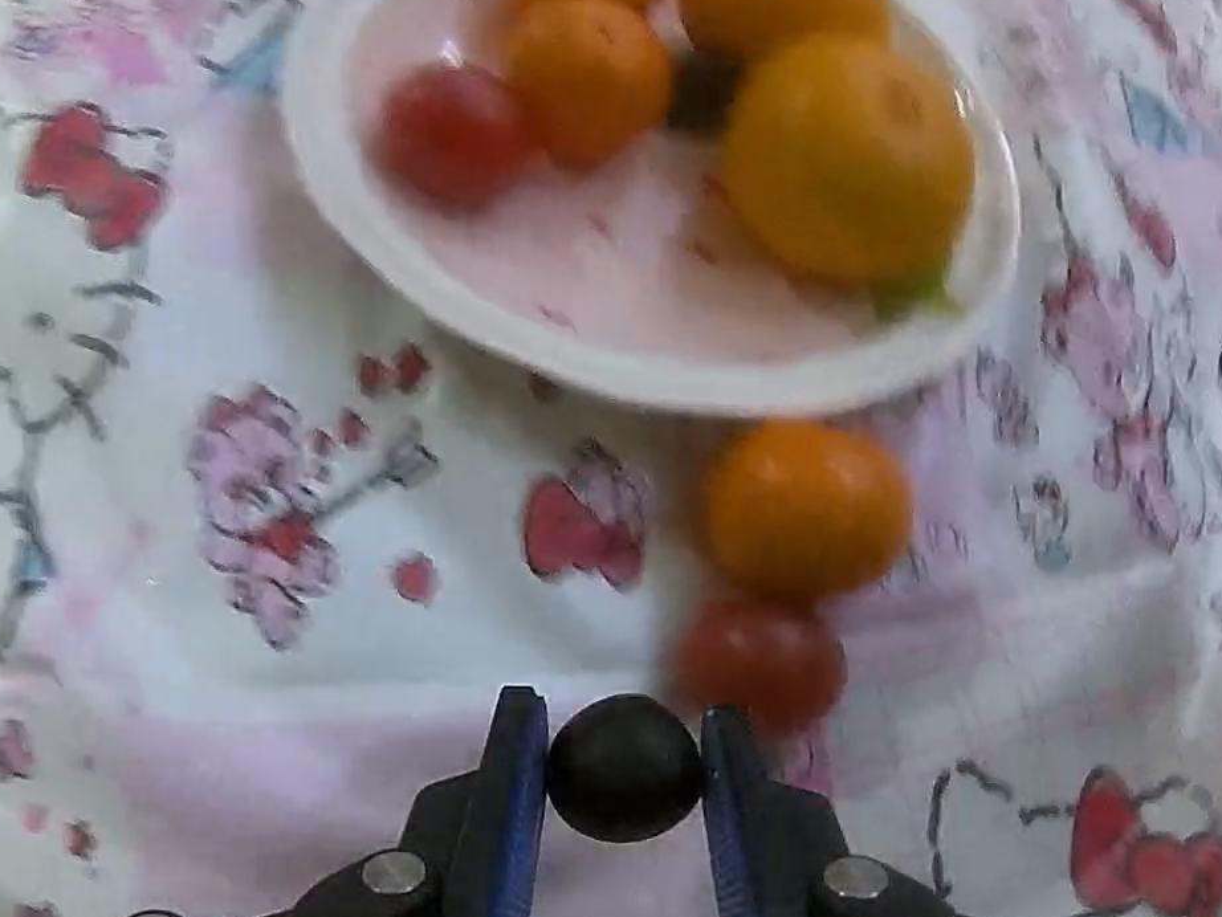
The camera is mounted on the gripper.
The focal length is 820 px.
Operator: If the robot must leave behind whichever item appears nearer the bottom of the photo, which of the red cherry tomato seen at (761,660) or the small orange seen at (805,506) does it take?
[a] the small orange [b] the red cherry tomato
Robot: a
Operator: Moving sideways, through which edge could the small orange seen at (805,506) leave the frame after the shorter trip: right or left?
[a] left [b] right
Robot: b
